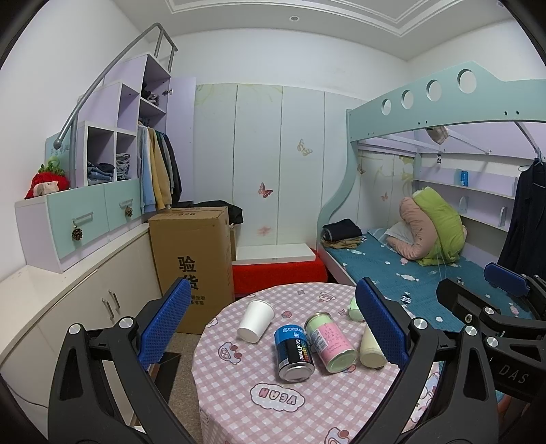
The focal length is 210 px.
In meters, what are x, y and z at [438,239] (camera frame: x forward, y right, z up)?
(1.228, 1.253, -0.148)

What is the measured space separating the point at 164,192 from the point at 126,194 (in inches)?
12.17

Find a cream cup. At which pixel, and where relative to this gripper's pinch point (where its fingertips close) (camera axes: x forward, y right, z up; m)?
(371, 349), offset (0.178, 0.185, -0.209)

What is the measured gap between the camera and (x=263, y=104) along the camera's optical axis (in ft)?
5.378

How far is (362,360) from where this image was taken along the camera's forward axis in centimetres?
31.5

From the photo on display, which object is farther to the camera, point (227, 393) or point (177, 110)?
point (177, 110)

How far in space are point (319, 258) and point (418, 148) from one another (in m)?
1.664

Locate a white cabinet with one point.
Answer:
(68, 301)

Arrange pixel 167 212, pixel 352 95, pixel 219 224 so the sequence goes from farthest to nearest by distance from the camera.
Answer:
pixel 352 95, pixel 167 212, pixel 219 224

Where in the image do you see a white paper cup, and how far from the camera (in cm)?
(256,320), 42.6 cm

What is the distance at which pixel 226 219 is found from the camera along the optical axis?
4.212 feet

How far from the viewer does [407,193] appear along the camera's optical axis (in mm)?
1984

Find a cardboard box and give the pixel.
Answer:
[193, 260]

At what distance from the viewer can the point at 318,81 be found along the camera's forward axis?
5.403 ft

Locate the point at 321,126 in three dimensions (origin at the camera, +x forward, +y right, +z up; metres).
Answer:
(1.740, 0.440, 0.854)

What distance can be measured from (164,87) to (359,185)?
2.029m

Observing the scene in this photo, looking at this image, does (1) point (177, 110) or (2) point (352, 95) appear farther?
(2) point (352, 95)

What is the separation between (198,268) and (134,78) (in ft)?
4.402

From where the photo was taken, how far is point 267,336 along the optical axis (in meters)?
0.440

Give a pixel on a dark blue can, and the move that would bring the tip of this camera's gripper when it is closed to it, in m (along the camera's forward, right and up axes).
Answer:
(293, 354), offset (0.184, 0.036, -0.202)

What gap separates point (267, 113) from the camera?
1.663 meters

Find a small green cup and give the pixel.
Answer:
[355, 306]

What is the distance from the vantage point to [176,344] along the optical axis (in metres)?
1.128
